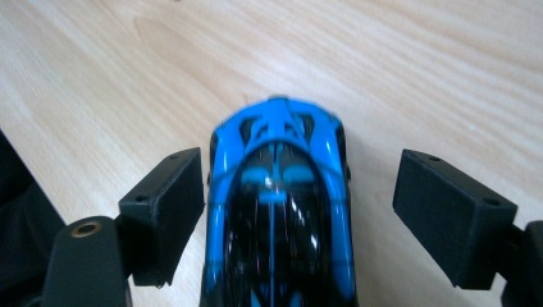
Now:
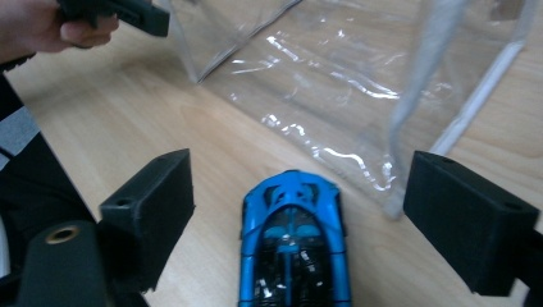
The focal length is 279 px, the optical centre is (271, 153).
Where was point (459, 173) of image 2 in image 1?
on the gripper
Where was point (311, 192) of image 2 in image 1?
[304, 125]
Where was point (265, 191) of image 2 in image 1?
[242, 123]
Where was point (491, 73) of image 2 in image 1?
out of view
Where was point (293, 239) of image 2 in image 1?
[279, 185]
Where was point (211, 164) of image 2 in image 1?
[173, 91]
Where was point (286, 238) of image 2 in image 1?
[269, 183]
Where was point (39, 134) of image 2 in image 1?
out of view
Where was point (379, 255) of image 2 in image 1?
[386, 203]
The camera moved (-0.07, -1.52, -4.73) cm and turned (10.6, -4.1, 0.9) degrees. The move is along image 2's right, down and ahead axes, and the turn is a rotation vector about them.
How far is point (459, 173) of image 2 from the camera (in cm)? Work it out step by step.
Same point in image 1: it moves with the camera, so can't triangulate
Estimated depth ≈ 7.8 cm
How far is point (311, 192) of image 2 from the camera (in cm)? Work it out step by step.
Same point in image 1: (304, 125)
Lens distortion: small
With the camera's turn undone = (304, 125) rotated by (-10.6, 4.1, -0.9) degrees = (324, 176)
Parallax in y = 176 - 192 = -16 px
Pixels from centre = 176 - 153 = 23 px
Depth = (focal length · move down - pixels from centre · move ahead) / parallax = (279 · (-1.52) - 23 · (-4.73)) / (-16) = (-424.08 - (-108.79)) / (-16) = -315.29 / (-16) = 19.7 cm
